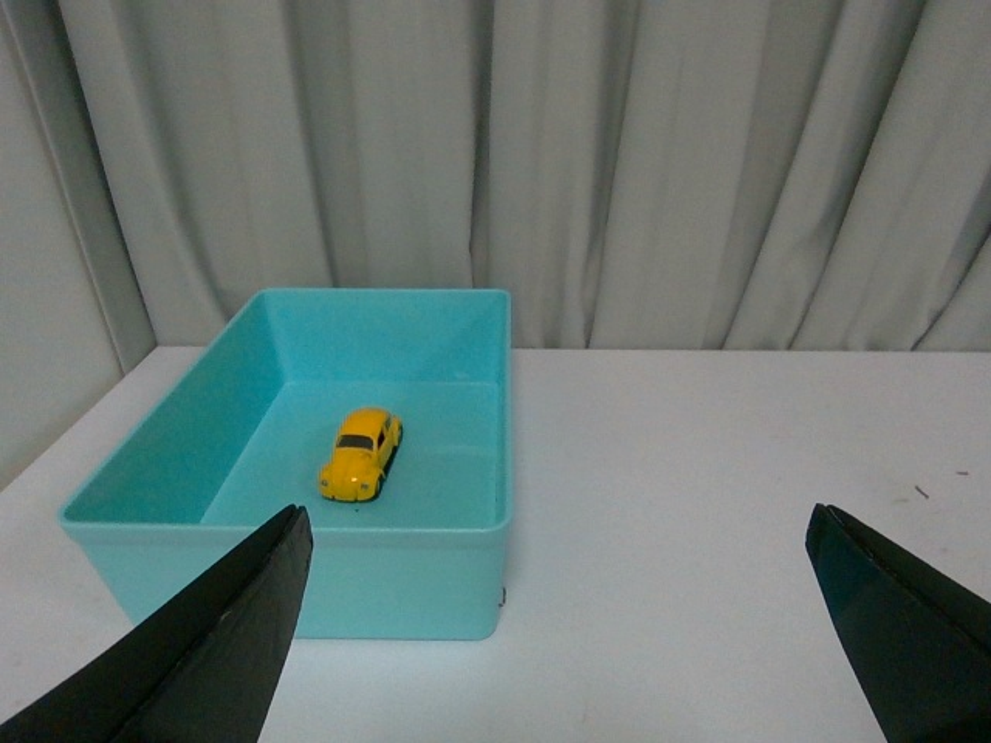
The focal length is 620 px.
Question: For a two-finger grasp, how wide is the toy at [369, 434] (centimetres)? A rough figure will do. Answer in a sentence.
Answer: Side to side, the width of the toy at [369, 434] is about 4 cm.

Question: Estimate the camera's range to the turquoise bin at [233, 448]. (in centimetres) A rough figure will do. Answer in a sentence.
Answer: Relative to the camera, the turquoise bin at [233, 448] sits at a depth of 51 cm.

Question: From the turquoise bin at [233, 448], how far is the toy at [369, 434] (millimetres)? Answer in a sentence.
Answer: The real-world distance between the turquoise bin at [233, 448] and the toy at [369, 434] is approximately 127 mm.

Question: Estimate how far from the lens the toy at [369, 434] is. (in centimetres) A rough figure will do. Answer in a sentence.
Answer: The distance between the lens and the toy at [369, 434] is 47 cm.

